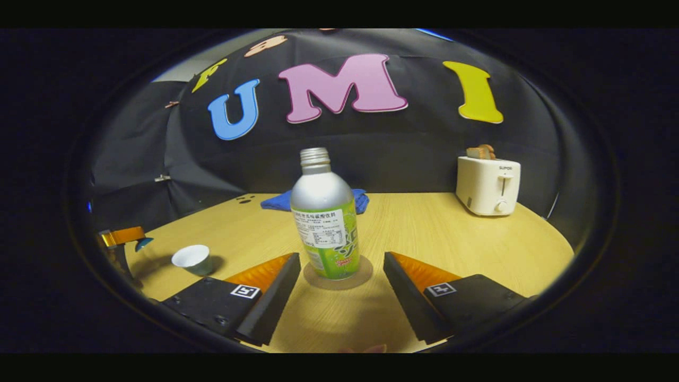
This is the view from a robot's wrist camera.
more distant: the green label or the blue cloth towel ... The blue cloth towel.
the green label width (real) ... 5.7 cm.
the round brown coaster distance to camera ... 18.6 cm.
